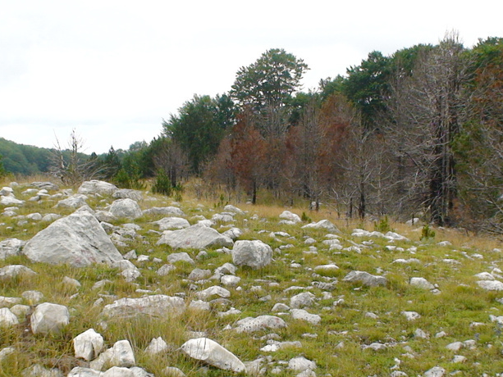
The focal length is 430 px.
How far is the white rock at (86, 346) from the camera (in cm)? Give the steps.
Opposite edges: (88, 329), (88, 361)
Actual size ≈ 28.8 cm
Size in the image = 361 − 329 = 32 px
Depth = focal length × actual size / size in the image = 430 × 28.8 / 32 = 387.0 cm
